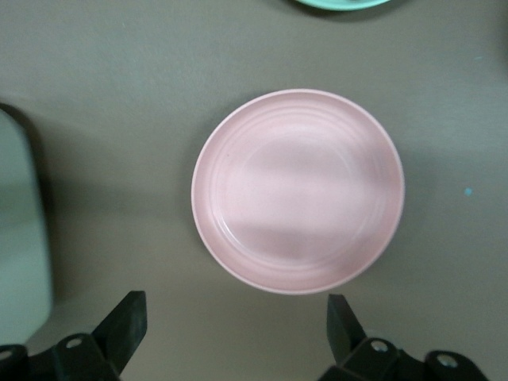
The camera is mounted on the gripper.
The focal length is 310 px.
The distance between the lens and the pale pink plate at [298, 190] is 12.2 in.
You point straight at the pale pink plate after moving 2.0 in right and 2.1 in up.
